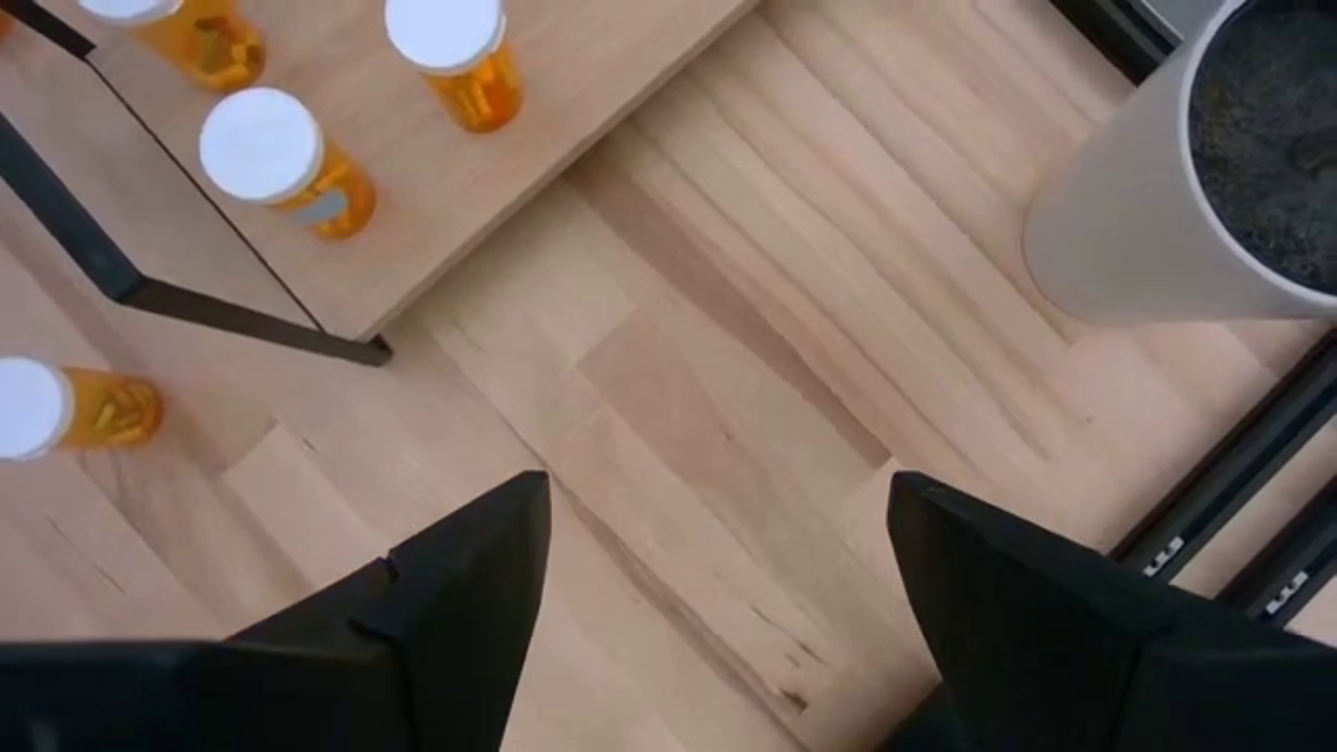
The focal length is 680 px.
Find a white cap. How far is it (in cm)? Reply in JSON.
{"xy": [262, 143], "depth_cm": 26.1}
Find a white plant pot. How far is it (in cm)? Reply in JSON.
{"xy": [1135, 257], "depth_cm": 28.5}
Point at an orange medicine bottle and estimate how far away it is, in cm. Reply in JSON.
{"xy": [448, 32], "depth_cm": 26.6}
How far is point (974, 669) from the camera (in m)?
0.083
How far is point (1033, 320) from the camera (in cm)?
37.2
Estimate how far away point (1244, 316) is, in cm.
27.1
